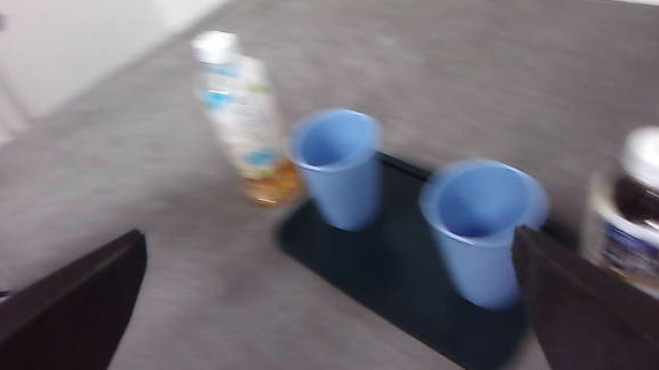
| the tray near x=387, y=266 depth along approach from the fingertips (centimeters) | 30.5 |
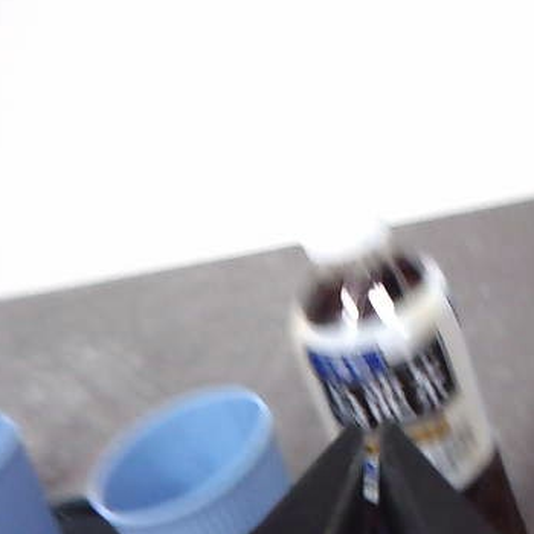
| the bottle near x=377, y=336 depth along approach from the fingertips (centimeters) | 10.3 |
